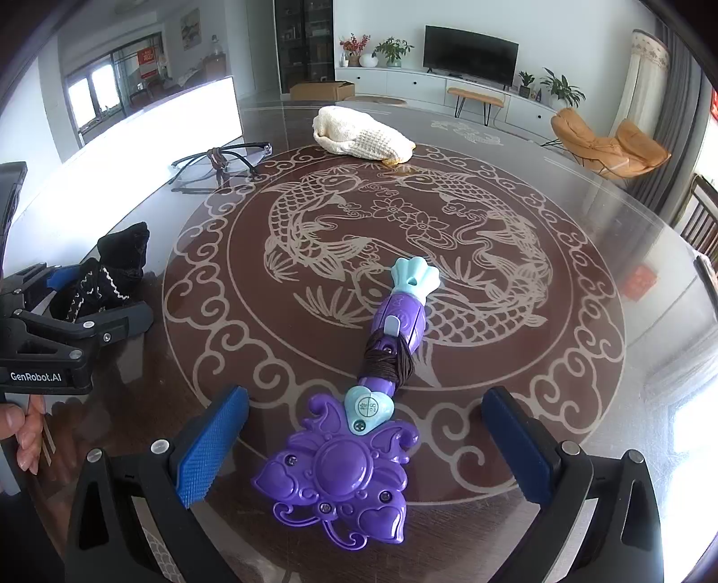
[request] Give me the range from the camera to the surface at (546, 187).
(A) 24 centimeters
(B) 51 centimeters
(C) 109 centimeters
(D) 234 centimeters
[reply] (A)
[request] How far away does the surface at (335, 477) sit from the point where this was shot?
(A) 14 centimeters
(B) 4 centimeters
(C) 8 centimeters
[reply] (C)
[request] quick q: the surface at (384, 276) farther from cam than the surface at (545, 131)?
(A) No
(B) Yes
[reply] (A)
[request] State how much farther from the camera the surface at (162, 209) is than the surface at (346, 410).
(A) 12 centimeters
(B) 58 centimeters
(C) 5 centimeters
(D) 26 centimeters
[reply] (A)
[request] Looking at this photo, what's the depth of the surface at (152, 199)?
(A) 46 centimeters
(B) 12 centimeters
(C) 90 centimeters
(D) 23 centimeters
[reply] (D)
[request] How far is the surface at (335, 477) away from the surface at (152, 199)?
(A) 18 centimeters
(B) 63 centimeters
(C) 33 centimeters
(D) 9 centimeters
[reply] (C)
